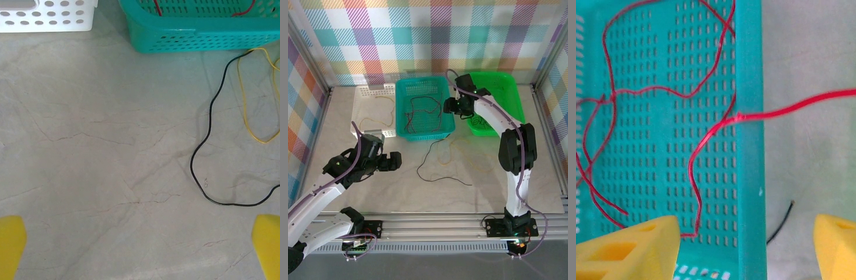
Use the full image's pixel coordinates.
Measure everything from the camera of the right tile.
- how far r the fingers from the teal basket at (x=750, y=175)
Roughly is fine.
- 1 inch
